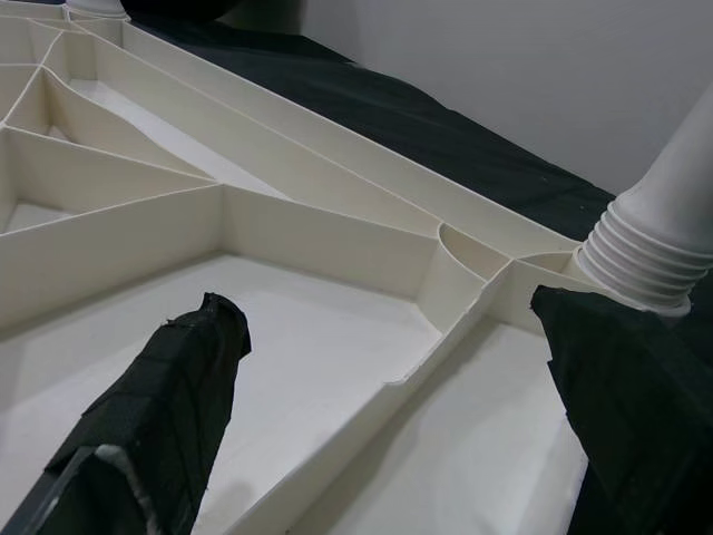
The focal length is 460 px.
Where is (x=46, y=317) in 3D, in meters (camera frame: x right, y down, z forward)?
(-0.114, 0.018, 0.165)

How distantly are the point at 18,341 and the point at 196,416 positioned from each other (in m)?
0.119

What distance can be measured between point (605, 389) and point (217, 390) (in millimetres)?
69

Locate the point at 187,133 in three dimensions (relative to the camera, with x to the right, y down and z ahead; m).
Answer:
(-0.120, -0.095, 0.319)

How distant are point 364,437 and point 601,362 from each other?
0.290 ft

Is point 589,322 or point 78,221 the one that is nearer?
point 589,322

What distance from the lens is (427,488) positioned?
0.144 m

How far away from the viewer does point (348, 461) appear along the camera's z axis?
14.4 cm

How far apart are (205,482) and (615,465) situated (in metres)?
0.071

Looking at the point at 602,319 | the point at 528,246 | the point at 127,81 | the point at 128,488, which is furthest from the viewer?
the point at 127,81

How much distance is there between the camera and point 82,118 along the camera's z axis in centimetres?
26.0

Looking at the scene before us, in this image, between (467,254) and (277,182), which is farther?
(277,182)

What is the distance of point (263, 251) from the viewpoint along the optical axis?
0.720ft

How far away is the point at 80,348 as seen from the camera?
6.15 inches

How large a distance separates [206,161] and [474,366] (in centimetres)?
20.9

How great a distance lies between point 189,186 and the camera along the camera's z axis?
0.206 meters

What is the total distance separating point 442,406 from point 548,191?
349 millimetres

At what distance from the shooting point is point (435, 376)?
7.35 inches

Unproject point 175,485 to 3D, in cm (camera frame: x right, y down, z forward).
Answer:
(-2.7, 3.3, 6.8)

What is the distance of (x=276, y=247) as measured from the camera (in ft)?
0.715

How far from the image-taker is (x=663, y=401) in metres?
0.064

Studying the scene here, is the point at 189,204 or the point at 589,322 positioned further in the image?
the point at 189,204

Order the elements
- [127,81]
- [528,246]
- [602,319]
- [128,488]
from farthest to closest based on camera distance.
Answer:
[127,81], [528,246], [602,319], [128,488]
